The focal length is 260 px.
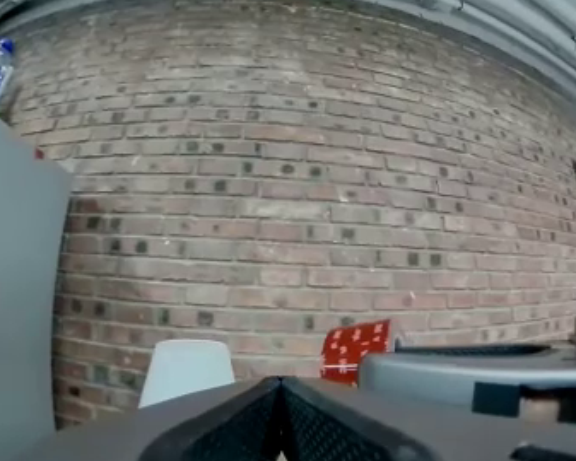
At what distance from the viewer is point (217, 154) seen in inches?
27.74

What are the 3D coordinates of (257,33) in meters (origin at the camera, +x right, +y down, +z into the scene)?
(-0.108, -0.746, 0.847)

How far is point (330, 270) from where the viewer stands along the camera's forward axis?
0.661 meters

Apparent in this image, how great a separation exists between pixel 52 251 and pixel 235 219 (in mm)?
480

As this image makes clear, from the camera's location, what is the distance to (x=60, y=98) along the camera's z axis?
701 millimetres

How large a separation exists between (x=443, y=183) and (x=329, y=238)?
441 mm

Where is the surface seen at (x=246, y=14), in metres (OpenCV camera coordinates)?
(-0.154, -0.876, 0.874)

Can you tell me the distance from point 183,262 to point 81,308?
0.322m

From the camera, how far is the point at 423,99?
854 millimetres

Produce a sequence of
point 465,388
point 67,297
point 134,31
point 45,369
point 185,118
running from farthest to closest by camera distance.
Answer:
point 134,31
point 185,118
point 67,297
point 45,369
point 465,388

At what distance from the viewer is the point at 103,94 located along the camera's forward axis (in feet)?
2.358

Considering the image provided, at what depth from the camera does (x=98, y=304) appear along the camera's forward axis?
0.568m

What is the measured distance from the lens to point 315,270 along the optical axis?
657 mm

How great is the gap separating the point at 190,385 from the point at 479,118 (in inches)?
50.82

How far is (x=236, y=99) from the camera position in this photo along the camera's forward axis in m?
0.757

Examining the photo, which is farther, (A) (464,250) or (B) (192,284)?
(A) (464,250)

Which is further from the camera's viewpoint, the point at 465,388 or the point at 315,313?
the point at 315,313

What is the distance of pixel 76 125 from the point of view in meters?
0.682

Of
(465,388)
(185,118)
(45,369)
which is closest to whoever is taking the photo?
(465,388)

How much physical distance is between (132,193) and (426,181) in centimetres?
87.6

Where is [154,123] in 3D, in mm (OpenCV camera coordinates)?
(-402, -332, 709)

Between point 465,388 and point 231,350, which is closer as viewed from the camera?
point 465,388

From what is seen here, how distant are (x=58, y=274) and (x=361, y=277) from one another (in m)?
0.844
